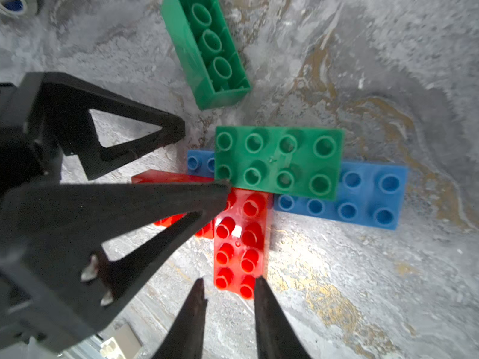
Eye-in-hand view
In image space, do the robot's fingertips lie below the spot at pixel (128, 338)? no
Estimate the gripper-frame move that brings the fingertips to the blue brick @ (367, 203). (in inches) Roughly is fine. 3 inches right, 1 inch up and 1 inch forward
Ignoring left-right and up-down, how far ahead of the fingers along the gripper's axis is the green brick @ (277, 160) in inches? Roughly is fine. 1 inch
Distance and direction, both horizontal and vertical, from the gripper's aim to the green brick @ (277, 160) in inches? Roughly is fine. 1 inch right and 2 inches up
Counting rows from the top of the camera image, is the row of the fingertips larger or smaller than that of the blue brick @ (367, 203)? larger
